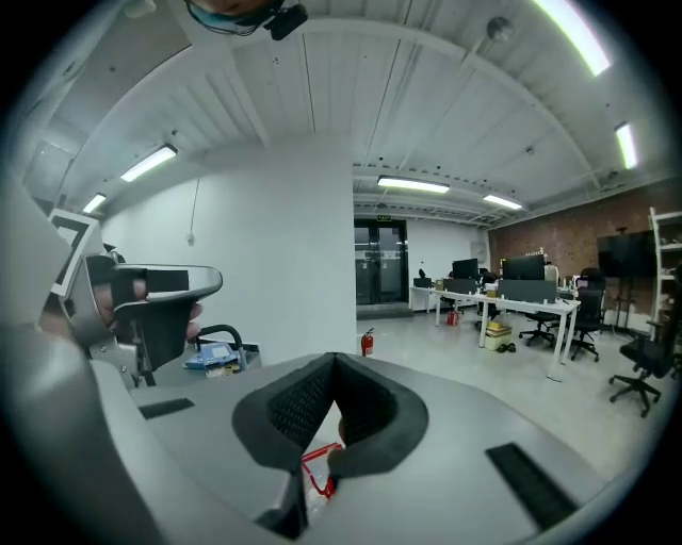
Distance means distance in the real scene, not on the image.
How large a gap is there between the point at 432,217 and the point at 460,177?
129.3cm

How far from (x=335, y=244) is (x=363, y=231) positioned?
8.079ft

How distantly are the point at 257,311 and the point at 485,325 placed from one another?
289.2cm

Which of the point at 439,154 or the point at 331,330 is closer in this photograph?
the point at 331,330

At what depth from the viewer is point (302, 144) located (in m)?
1.51

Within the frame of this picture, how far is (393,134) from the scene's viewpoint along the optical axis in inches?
61.38

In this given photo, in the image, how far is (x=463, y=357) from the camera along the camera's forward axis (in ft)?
5.28

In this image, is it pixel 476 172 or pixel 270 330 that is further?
pixel 476 172

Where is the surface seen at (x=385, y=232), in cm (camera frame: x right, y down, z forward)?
(112.7, -105.0, 385.4)

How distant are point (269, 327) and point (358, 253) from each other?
2742 mm

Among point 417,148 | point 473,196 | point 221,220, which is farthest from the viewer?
point 473,196

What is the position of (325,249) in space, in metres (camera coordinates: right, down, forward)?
(-0.136, -0.239, 1.514)

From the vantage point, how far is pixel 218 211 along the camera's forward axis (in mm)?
1447

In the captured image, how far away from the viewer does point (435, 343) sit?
7.017ft

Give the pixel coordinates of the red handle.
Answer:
(325, 491)

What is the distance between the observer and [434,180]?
230.9 centimetres

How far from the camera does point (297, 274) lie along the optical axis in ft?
4.91

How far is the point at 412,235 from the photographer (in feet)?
12.07
